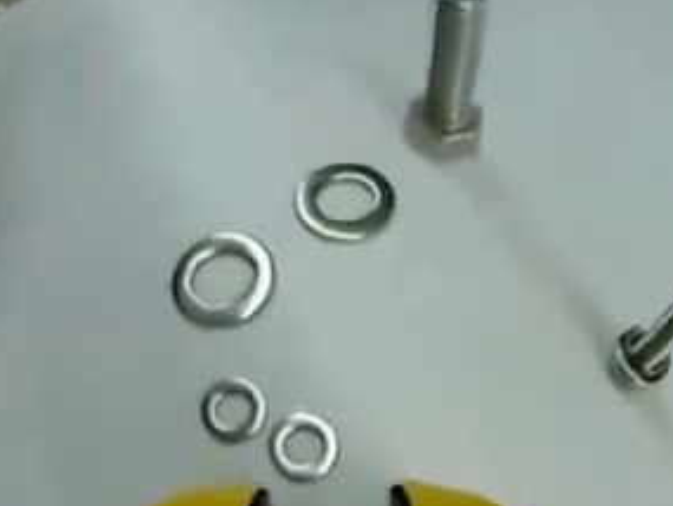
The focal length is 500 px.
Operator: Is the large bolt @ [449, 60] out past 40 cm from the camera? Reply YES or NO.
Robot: NO
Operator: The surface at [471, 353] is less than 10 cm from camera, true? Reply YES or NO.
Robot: NO
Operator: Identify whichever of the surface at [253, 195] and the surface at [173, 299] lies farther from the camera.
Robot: surface at [253, 195]
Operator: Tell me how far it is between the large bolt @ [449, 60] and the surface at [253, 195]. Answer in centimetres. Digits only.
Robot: 8.9
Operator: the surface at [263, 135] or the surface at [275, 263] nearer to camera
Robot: surface at [275, 263]
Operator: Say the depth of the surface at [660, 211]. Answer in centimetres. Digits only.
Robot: 17.8
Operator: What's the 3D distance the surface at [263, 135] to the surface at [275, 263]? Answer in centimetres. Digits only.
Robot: 6.8
